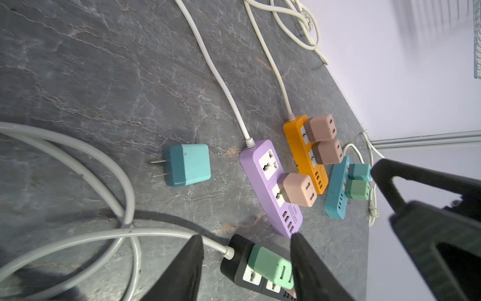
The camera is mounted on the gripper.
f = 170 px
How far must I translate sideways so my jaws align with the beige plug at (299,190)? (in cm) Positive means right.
8

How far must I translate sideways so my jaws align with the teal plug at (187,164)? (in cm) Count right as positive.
-6

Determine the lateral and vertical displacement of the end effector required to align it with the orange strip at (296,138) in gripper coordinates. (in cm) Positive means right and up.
[11, -4]

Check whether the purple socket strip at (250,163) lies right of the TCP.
Yes

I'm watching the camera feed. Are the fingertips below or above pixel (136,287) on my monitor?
Above

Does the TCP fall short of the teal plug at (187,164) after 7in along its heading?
No

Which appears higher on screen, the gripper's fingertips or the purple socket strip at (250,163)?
The purple socket strip at (250,163)

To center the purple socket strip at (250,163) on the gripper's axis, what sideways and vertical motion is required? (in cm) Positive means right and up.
[1, -4]

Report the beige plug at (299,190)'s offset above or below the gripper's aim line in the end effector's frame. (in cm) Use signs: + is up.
-7

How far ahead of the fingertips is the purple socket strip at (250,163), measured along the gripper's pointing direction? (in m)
0.15

